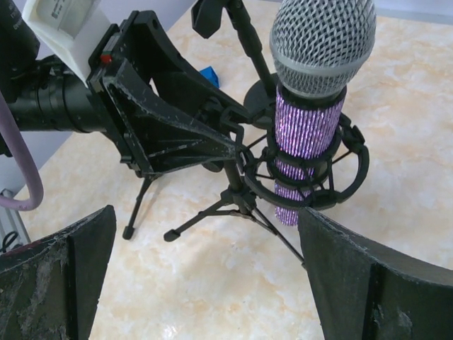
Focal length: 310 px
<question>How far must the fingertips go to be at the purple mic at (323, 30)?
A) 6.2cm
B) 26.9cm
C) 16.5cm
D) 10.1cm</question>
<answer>D</answer>
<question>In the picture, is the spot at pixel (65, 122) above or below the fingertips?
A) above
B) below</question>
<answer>A</answer>
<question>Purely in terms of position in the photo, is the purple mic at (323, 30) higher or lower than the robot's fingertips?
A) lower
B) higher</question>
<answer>B</answer>
